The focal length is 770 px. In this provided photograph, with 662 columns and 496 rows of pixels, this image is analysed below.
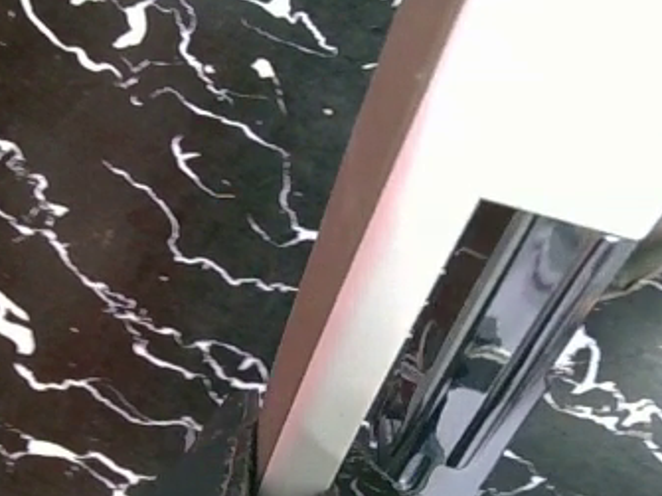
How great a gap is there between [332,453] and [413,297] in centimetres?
2.9

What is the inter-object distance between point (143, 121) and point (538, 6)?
0.693ft

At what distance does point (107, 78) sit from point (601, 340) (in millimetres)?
181

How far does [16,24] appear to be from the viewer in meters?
0.271

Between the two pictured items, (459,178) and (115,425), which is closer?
(459,178)

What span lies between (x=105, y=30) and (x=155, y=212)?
0.065m

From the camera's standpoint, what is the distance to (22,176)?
0.867 feet

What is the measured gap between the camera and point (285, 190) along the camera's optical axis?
0.252 meters

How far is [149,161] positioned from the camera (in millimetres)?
259

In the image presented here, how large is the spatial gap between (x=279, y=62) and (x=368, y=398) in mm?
183

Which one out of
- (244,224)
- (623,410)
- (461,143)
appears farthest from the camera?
(244,224)

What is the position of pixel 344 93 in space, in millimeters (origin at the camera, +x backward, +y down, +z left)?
(-252, -49, -4)

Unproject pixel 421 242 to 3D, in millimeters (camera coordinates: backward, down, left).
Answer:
(-80, 0, -9)

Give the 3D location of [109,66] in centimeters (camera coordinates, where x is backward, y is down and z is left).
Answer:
(-26.4, -6.1, 7.5)

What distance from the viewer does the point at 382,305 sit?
0.278 feet

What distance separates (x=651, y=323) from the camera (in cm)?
23.2

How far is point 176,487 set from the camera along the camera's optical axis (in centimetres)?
9.5

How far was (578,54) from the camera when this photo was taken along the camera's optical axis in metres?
0.068

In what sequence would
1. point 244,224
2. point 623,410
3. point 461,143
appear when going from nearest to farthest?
point 461,143 < point 623,410 < point 244,224

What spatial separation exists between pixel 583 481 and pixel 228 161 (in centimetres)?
15.0

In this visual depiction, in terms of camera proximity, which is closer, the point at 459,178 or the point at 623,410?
the point at 459,178

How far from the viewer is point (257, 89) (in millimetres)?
256

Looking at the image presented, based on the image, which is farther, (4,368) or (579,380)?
(4,368)
